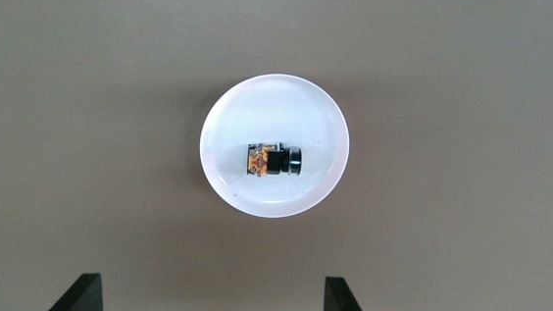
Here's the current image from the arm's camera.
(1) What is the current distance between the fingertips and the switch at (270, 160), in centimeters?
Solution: 30.7 cm
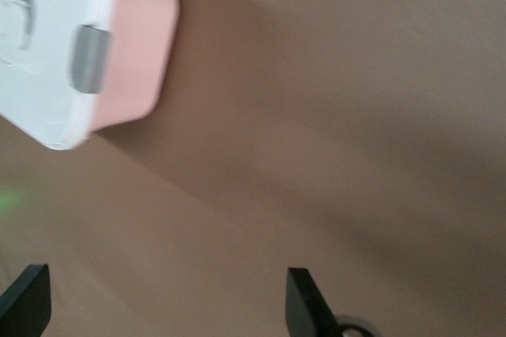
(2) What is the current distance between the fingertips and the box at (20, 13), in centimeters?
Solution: 40.1 cm
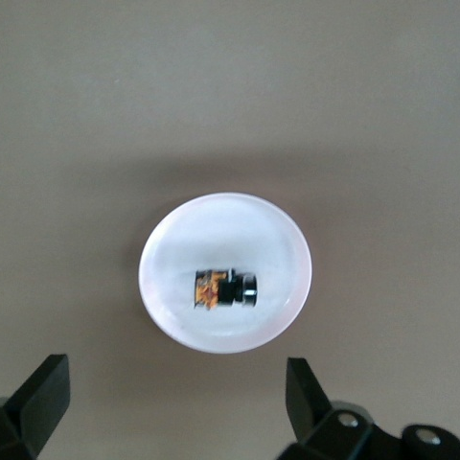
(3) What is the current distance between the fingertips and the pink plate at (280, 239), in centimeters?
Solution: 26.2 cm
